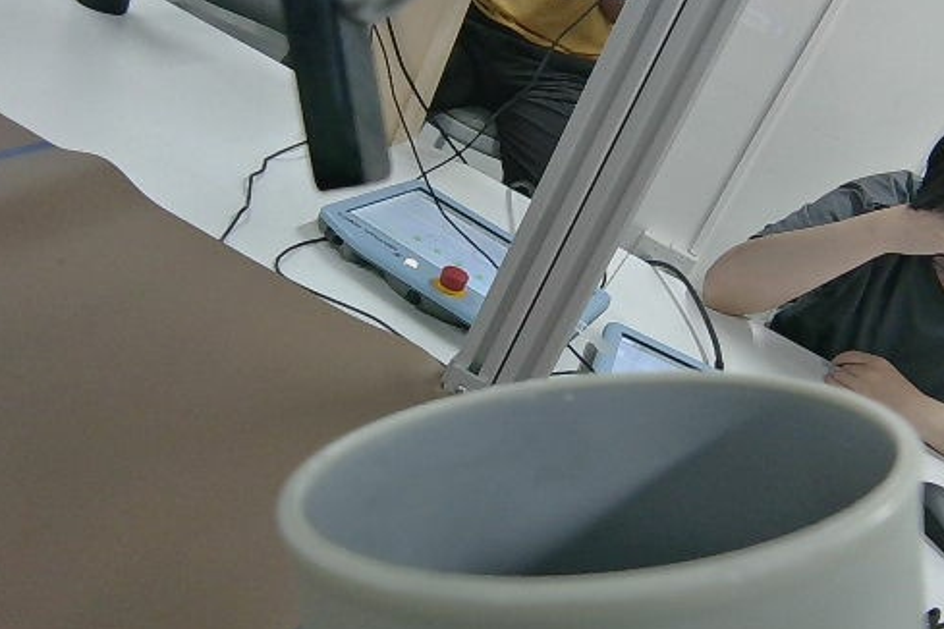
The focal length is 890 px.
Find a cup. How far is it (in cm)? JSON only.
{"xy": [665, 550], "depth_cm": 15.3}
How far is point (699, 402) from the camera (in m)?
0.15
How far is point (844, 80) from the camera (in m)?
2.33
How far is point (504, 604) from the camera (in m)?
0.09
